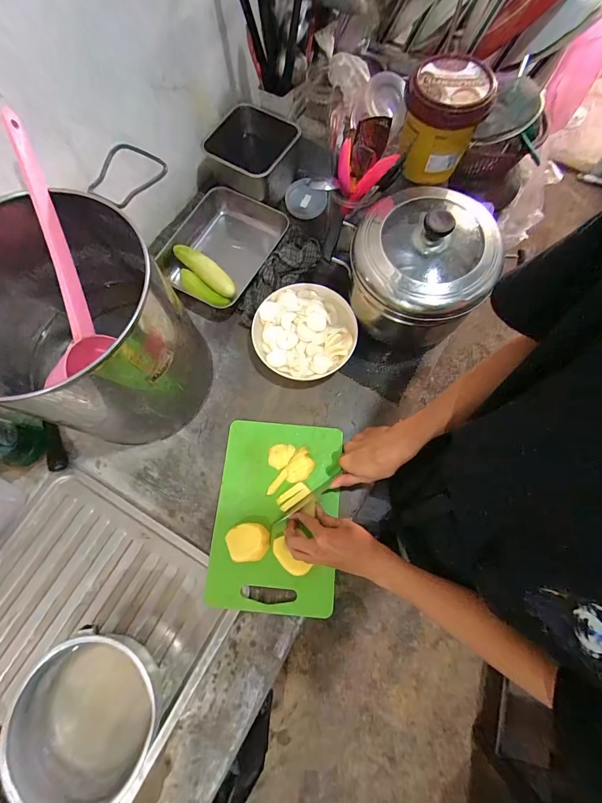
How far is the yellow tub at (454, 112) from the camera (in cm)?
54.9
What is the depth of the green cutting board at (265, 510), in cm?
57.6
